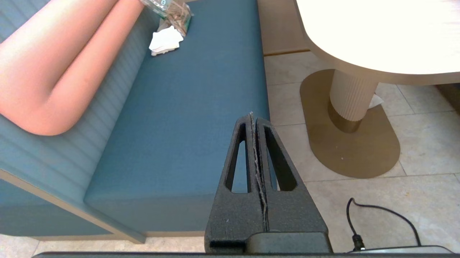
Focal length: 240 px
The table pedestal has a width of 41 centimeters.
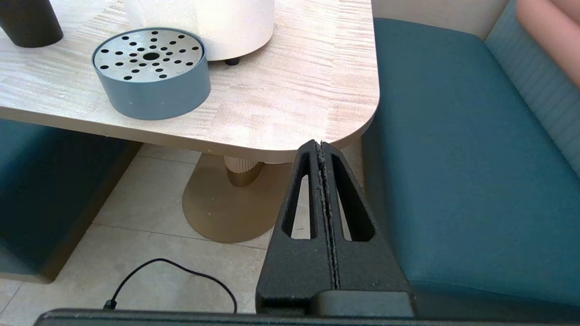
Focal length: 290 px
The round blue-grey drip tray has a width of 11 centimeters.
